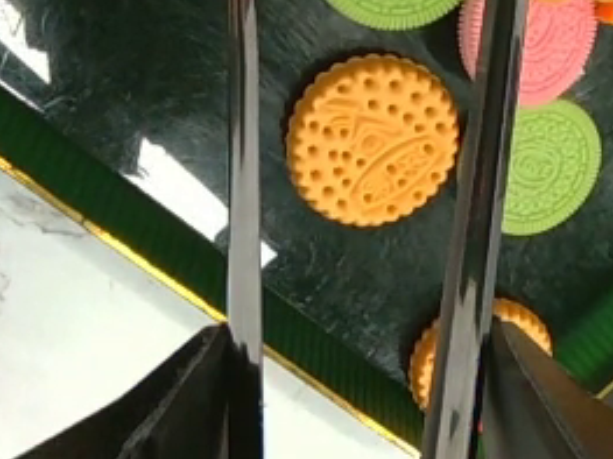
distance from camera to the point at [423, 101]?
24.5 centimeters
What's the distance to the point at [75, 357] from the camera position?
27.7 centimeters
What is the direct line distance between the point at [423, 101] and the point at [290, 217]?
5.2 centimeters
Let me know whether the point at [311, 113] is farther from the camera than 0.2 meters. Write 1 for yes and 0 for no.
1
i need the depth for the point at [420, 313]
29.1 centimeters
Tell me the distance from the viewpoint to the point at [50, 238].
25.9 centimeters
